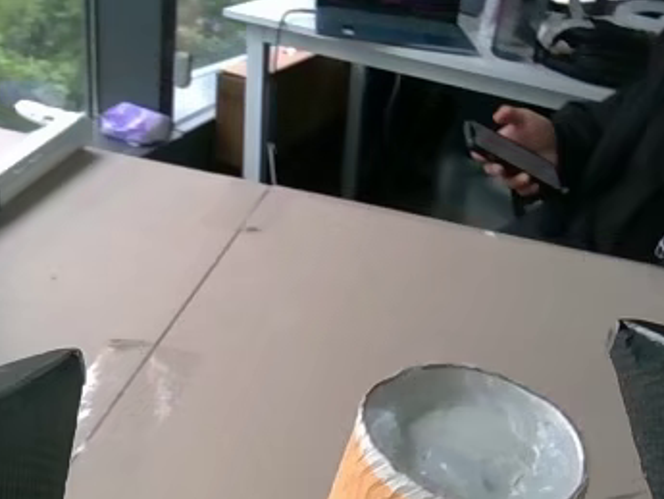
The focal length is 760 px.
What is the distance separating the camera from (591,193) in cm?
104.6

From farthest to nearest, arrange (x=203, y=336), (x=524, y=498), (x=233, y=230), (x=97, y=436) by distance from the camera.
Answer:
(x=233, y=230) > (x=203, y=336) > (x=97, y=436) > (x=524, y=498)

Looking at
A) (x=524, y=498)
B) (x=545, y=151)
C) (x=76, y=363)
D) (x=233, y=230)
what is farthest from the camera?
(x=545, y=151)

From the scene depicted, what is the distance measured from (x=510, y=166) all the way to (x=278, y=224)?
1.502 ft

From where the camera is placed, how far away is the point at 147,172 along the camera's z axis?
26.53 inches

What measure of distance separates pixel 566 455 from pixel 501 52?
1339 mm

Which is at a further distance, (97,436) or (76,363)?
(97,436)

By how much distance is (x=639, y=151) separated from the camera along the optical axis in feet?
3.251

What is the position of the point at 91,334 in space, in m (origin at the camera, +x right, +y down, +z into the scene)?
(-0.149, 0.052, 0.458)

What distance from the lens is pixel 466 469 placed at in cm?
17.9

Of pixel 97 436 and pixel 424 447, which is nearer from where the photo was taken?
pixel 424 447

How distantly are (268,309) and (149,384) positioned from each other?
0.371 feet

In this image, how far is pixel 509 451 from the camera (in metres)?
0.187

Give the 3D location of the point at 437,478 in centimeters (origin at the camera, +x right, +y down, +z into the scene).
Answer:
(2.5, 5.3, 17.4)

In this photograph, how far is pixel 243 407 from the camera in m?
0.422

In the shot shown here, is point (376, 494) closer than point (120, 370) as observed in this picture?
Yes

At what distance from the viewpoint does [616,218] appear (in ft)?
3.135

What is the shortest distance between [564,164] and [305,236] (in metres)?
0.560

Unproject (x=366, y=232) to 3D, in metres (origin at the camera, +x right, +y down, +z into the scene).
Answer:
(0.028, -0.014, 0.642)

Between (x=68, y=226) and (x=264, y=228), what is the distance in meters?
0.153

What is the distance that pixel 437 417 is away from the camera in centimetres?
19.4

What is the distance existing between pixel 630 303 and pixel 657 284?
5.6 centimetres

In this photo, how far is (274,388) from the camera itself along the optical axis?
1.450ft
